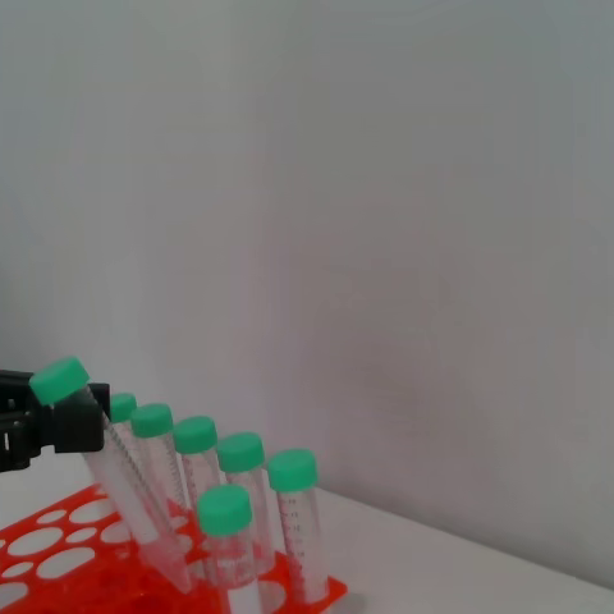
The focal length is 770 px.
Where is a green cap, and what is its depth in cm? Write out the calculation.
Location: (55, 383)
Endpoints: (50, 365), (68, 395)
Size in the image = √((68 − 50)² + (395 − 365)²) = 35 px
True size ≈ 1.5 cm
Depth = focal length × true size / size in the image = 770 × 1.5 / 35 = 33.0 cm
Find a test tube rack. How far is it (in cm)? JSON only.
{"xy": [83, 569], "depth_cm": 44.2}
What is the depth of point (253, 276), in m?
0.554
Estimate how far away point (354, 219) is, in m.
0.478
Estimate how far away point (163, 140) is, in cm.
56.3
